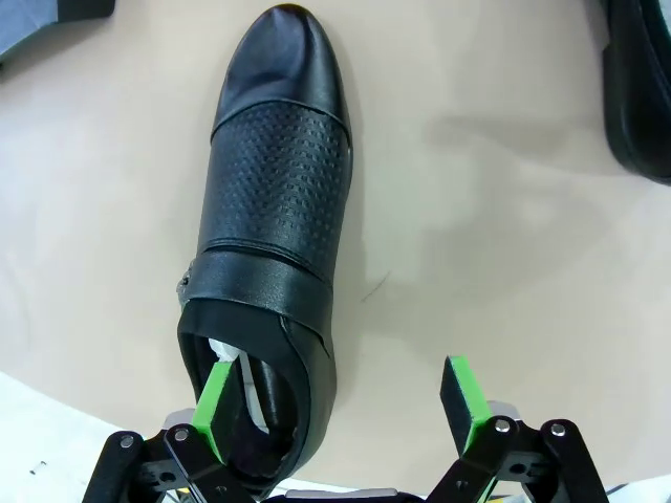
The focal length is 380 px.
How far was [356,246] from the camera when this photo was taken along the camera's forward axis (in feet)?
0.766

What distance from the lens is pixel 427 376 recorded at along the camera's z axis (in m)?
0.243

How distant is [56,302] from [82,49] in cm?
25.5

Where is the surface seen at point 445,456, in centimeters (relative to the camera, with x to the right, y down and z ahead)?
(8.3, 15.0, 25.6)

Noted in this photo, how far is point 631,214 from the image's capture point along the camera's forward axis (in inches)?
7.25

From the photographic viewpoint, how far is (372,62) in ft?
0.664

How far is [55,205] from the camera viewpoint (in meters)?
0.294

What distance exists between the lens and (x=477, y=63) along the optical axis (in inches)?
7.40

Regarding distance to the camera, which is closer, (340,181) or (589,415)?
(340,181)

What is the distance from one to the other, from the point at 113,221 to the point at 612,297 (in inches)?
14.71

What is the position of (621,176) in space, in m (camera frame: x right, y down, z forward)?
(0.172, -0.050, 0.181)

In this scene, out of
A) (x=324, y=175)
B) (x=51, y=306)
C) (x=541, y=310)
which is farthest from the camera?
(x=51, y=306)

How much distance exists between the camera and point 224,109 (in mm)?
198

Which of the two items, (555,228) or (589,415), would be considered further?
(589,415)

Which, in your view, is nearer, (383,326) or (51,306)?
(383,326)

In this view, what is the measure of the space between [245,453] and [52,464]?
0.518 meters

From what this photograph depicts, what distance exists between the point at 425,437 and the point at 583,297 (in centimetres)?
15.0

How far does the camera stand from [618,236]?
0.623 ft

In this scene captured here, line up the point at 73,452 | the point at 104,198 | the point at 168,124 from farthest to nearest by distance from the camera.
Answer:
1. the point at 73,452
2. the point at 104,198
3. the point at 168,124

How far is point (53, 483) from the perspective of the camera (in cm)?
39.2

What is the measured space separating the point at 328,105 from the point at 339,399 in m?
0.198

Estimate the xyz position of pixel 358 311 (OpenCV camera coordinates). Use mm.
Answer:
(14, 34, 244)

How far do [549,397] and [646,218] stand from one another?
138 mm
